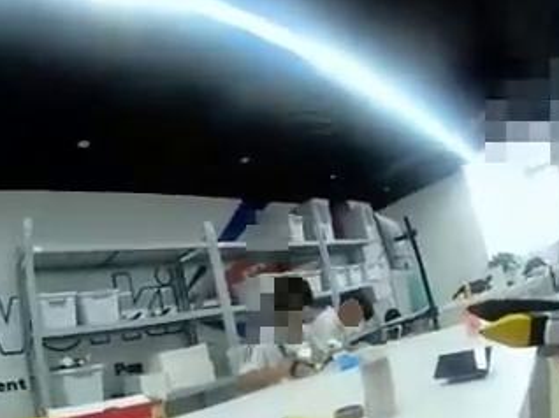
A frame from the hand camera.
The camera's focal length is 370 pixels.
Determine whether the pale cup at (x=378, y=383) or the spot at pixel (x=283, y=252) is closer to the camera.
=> The pale cup at (x=378, y=383).
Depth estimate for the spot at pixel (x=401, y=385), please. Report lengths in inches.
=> 39.6 inches.
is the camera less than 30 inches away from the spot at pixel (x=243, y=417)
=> No.
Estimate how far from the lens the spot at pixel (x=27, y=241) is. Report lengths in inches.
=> 76.3 inches.
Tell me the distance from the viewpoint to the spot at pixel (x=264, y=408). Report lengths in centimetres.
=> 115.8 centimetres.
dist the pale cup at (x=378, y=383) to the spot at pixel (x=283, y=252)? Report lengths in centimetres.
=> 326.5 centimetres.
